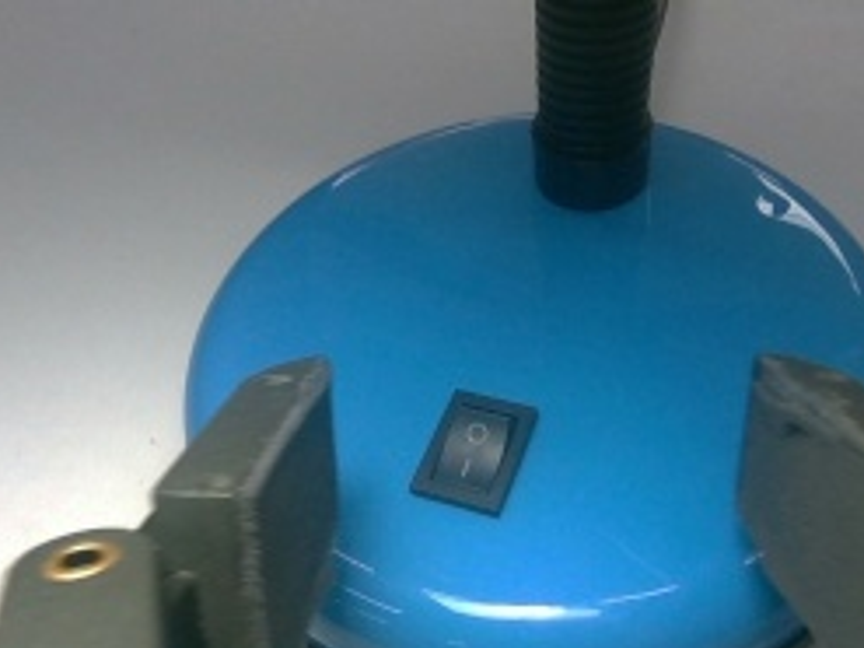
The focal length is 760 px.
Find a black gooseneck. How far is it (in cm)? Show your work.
Location: (592, 99)
Edges: (540, 102), (649, 106)
Apparent size = √((649 − 540)² + (106 − 102)²) = 109 px
Actual size ≈ 2.1 cm
Distance = focal length × actual size ÷ apparent size = 760 × 2.1 ÷ 109 = 14.6 cm
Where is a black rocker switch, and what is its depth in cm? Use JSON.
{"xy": [473, 453], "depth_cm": 12.4}
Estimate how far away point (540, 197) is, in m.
0.16
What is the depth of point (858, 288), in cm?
14.2
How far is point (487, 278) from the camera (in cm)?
14.8
